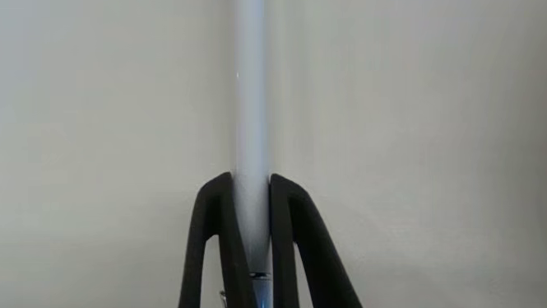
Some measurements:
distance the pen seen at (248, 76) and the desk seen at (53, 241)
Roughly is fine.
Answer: 7 cm
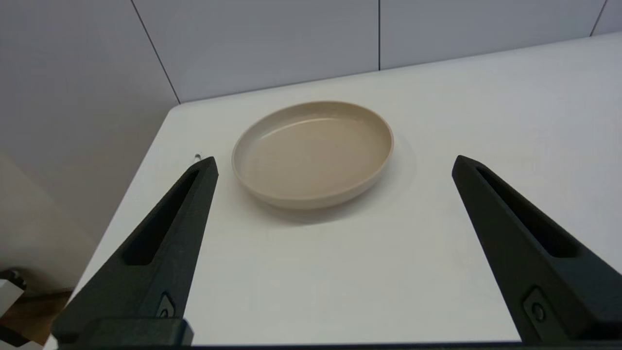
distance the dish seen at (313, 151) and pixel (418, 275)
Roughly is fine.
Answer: 22 cm
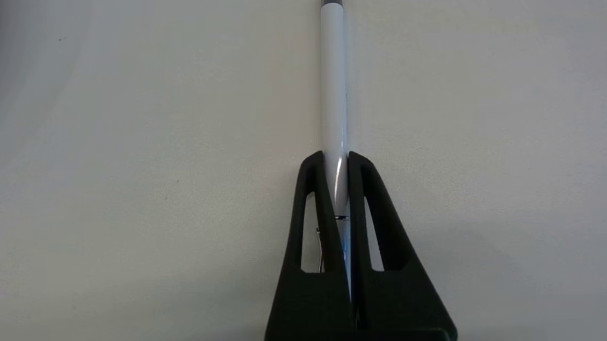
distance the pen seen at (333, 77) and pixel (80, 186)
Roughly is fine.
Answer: 10 cm
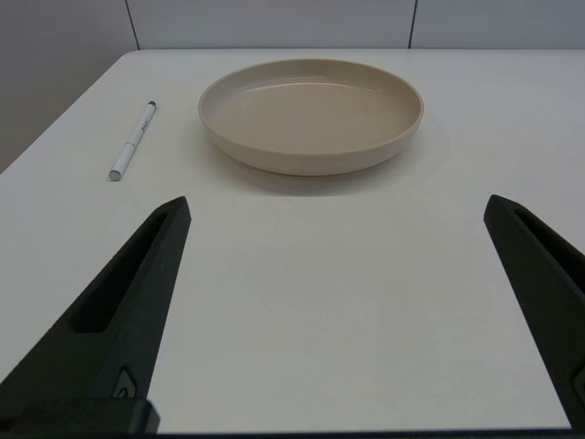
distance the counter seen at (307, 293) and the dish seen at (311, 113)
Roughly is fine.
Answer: 23 cm
